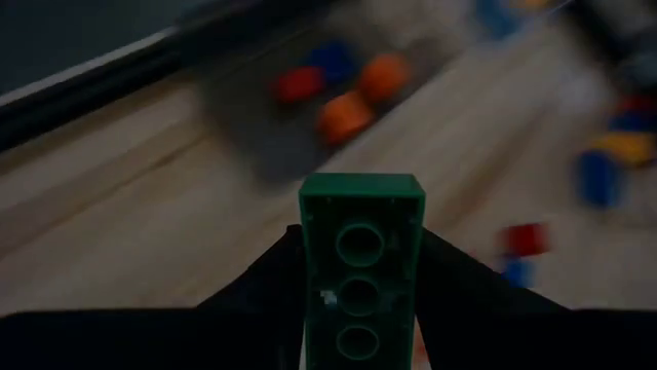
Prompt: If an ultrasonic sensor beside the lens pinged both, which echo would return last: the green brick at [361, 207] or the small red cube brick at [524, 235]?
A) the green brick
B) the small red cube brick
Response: B

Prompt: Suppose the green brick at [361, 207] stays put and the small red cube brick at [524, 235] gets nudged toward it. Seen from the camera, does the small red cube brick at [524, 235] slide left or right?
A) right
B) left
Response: B

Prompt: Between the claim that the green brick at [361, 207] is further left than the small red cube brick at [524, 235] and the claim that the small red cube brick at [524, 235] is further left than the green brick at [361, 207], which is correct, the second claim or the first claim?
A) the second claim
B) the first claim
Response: B

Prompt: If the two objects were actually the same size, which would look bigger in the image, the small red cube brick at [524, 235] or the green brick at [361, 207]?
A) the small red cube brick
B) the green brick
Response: B

